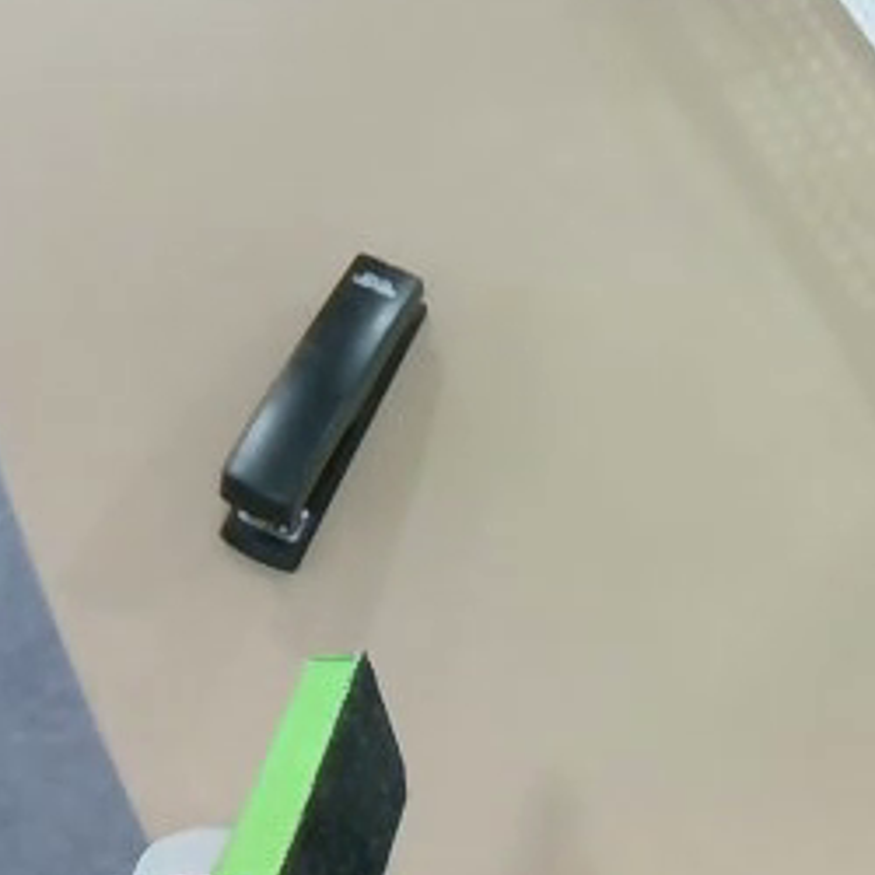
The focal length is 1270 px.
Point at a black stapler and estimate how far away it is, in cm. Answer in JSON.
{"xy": [288, 467], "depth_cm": 41.9}
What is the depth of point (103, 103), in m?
0.526
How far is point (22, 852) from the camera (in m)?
1.172
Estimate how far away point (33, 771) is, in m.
1.212
